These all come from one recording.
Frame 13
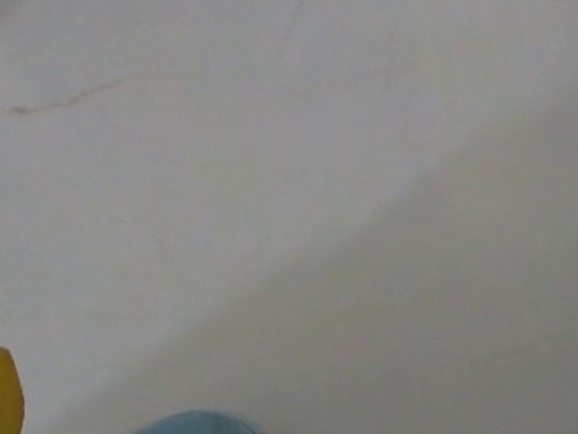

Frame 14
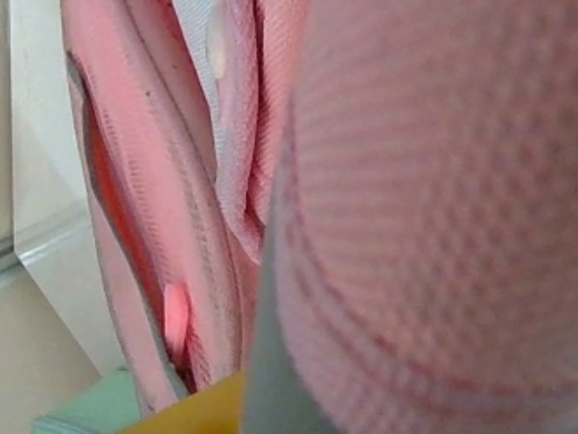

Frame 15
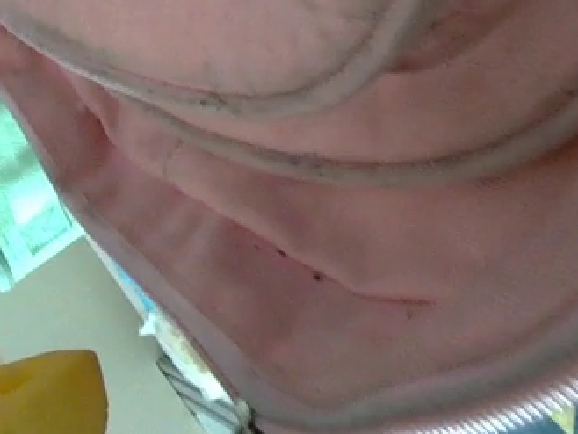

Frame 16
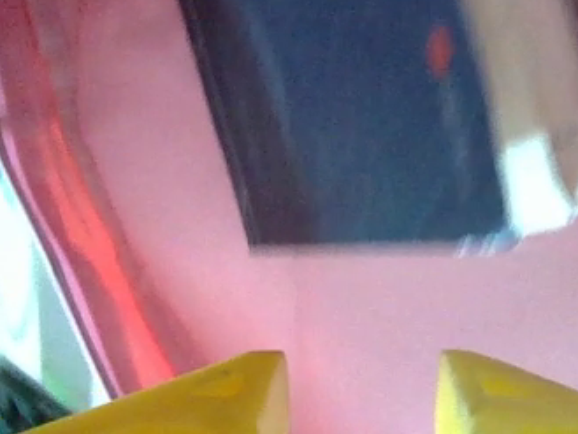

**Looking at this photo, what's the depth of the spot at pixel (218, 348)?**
31 cm.

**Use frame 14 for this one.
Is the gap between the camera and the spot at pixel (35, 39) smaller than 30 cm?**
No.

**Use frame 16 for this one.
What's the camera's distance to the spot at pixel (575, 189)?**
12 cm.

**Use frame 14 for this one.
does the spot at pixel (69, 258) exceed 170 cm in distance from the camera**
No.

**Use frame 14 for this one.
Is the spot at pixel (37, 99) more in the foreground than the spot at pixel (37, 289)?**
Yes.

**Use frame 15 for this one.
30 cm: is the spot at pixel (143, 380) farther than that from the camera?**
Yes.

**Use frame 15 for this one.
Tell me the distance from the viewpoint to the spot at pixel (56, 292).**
71 cm.

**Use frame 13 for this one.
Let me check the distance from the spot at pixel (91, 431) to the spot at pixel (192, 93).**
12 cm.

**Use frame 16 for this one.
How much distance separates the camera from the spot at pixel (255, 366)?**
9 cm.

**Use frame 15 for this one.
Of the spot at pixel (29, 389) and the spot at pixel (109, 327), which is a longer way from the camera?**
The spot at pixel (109, 327).

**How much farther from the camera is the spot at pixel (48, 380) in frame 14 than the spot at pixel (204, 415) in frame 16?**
74 cm.

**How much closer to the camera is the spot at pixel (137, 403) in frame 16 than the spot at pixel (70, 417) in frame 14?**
53 cm.

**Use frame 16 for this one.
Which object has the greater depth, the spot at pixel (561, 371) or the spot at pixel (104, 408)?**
The spot at pixel (561, 371).

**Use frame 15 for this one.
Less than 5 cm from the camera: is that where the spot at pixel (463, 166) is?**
No.

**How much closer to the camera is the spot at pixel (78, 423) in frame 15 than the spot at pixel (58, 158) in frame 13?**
17 cm.

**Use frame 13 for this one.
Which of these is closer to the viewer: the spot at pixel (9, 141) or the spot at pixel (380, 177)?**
The spot at pixel (380, 177).

